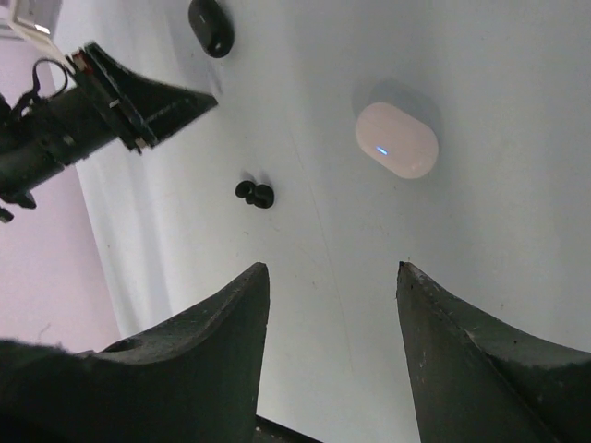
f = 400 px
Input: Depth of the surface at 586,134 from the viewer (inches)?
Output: About 7.9 in.
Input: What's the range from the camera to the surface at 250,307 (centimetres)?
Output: Looks like 10.9 cm.
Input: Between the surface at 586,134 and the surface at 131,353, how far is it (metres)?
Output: Roughly 0.239 m in a straight line.
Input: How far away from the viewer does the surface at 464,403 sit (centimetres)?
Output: It's 6.8 cm away.
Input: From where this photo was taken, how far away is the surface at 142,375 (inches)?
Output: Approximately 2.0 in.
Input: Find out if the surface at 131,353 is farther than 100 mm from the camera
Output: no
